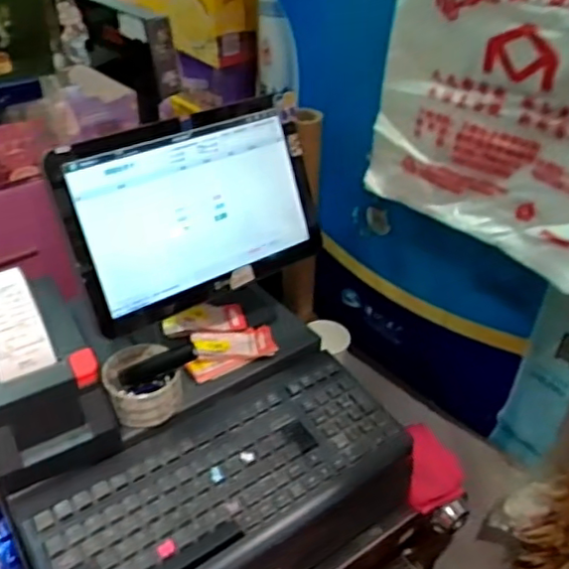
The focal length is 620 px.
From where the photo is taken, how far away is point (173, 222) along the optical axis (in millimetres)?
672

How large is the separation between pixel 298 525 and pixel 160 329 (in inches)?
10.83

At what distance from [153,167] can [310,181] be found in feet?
0.68

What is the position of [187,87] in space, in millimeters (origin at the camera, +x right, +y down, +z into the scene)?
(-174, -352, 1099)

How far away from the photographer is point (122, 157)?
63.5 cm

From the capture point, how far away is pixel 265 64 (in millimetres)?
965

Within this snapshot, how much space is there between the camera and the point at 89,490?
2.024 ft

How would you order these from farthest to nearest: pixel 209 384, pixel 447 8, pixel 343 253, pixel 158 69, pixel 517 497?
pixel 343 253
pixel 517 497
pixel 209 384
pixel 447 8
pixel 158 69

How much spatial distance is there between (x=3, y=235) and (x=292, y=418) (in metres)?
0.48

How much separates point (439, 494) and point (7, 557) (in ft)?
1.64

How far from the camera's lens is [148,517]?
0.60 m

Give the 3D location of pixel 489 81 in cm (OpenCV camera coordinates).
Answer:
(21.1, -20.9, 63.9)

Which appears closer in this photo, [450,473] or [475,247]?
[475,247]

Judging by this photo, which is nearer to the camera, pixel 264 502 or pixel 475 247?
pixel 264 502

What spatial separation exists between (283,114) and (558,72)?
301 mm

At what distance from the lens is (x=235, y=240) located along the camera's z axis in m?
0.72

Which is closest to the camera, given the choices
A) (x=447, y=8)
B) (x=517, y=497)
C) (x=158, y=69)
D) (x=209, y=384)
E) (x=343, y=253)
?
(x=158, y=69)

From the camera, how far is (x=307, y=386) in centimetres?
74.1

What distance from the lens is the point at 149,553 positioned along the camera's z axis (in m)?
0.58

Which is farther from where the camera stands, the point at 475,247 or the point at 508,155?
the point at 475,247

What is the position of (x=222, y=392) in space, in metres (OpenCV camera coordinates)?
(-0.071, 0.124, 0.718)

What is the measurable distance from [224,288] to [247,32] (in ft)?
1.66

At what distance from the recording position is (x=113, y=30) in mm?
602
